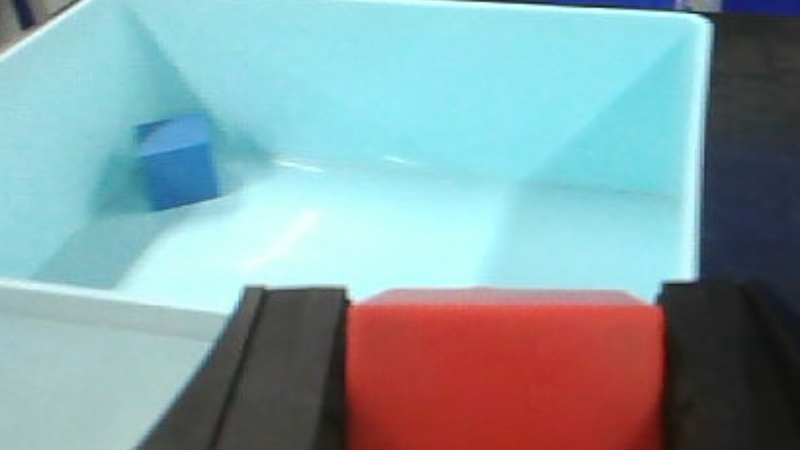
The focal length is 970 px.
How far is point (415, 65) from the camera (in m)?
0.498
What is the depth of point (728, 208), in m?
0.496
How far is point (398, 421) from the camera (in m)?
0.100
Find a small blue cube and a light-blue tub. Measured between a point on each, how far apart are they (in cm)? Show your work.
Small blue cube: at (180, 165), depth ~ 49.5 cm
Light-blue tub: at (462, 69), depth ~ 49.3 cm
Difference across the image ~ 15.2 cm
Depth difference = 49.5 - 49.3 = 0.2 cm
Distance = sqrt(difference across the image**2 + depth difference**2) = sqrt(15.2**2 + 0.2**2) = 15.2 cm
